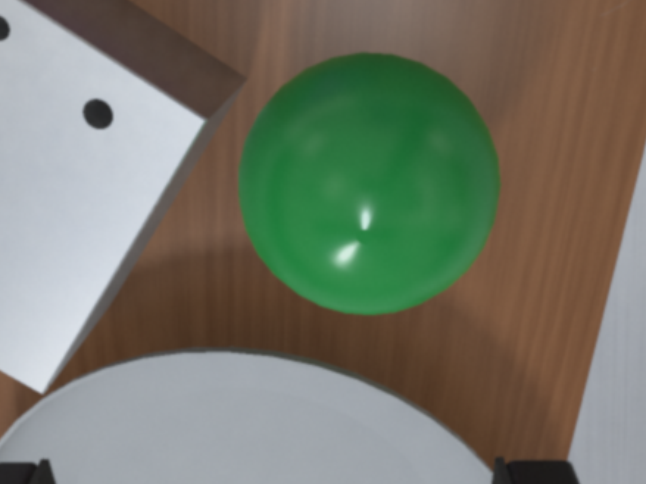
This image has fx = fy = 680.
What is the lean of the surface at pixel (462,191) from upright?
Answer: 47°
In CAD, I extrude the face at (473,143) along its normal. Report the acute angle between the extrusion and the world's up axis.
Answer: 62°
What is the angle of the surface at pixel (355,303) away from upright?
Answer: 48°
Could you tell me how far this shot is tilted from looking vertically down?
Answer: 25°
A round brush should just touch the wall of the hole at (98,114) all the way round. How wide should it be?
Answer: 7 mm
